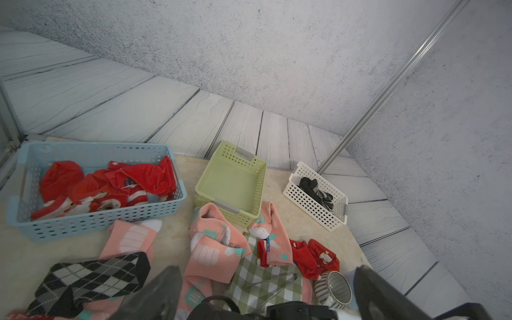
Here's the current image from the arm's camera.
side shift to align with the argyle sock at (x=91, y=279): 32 centimetres left.
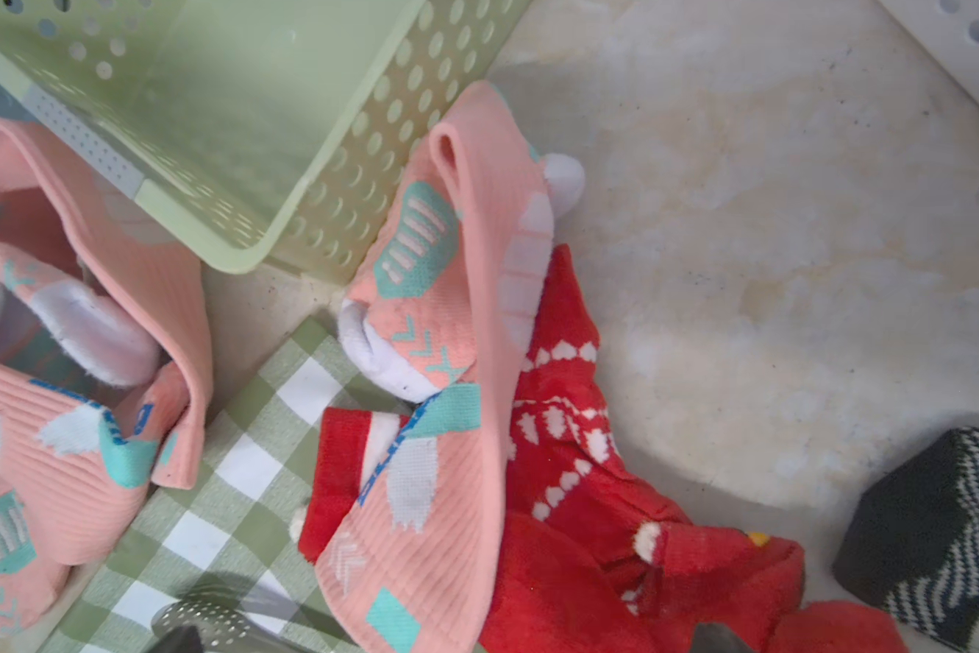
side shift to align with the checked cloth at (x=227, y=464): 11 centimetres left.
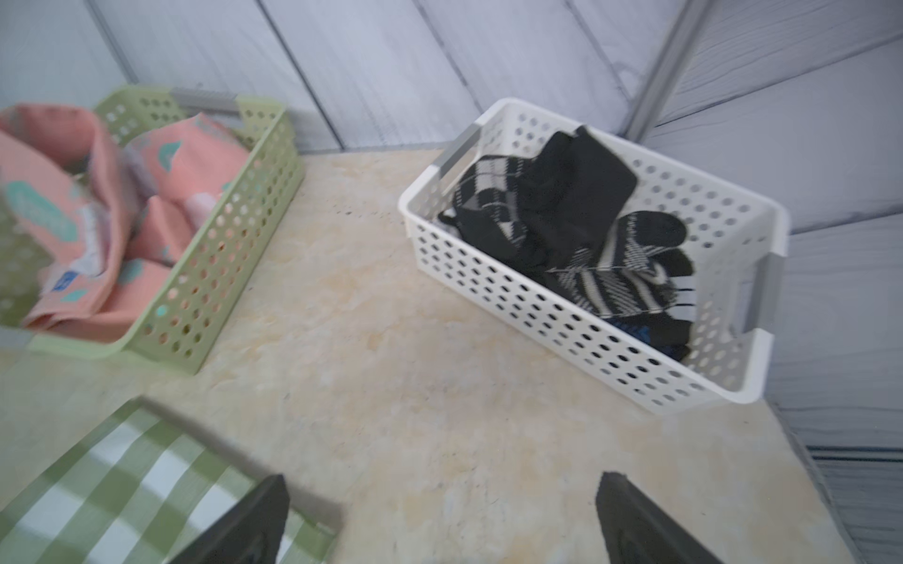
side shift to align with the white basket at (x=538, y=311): 8 centimetres right.
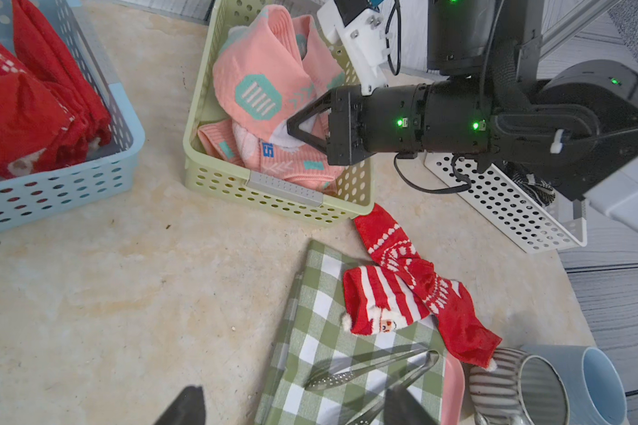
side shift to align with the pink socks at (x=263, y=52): 2 centimetres left.
